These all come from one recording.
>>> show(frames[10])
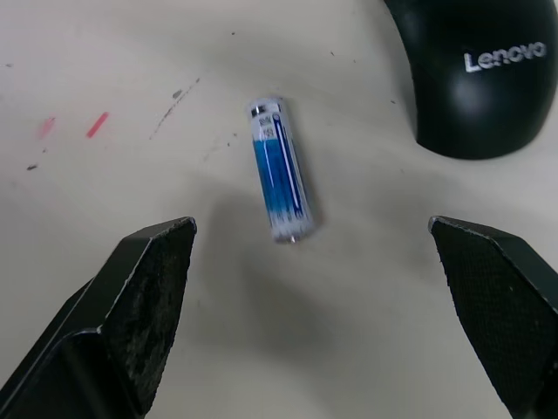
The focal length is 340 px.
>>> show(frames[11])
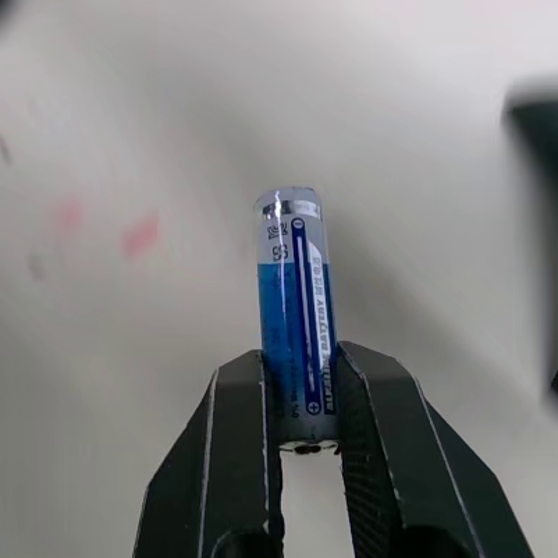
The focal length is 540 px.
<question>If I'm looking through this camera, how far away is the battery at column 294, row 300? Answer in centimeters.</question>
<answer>9.5 cm</answer>
